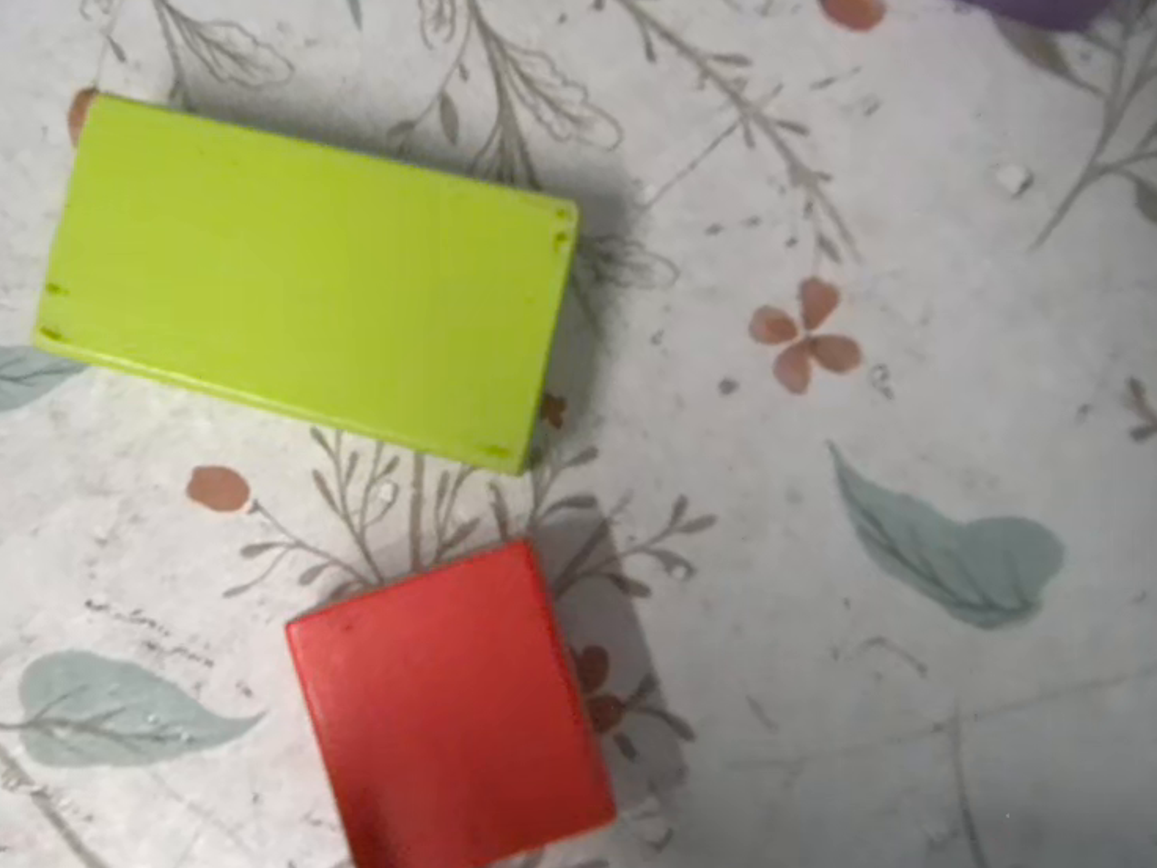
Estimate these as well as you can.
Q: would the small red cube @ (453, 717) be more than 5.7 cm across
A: No.
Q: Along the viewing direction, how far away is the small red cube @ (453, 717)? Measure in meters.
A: 0.116 m.
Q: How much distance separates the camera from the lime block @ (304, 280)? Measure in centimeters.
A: 12.1 cm.
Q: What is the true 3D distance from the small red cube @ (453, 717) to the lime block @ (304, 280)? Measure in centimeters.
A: 4.8 cm.
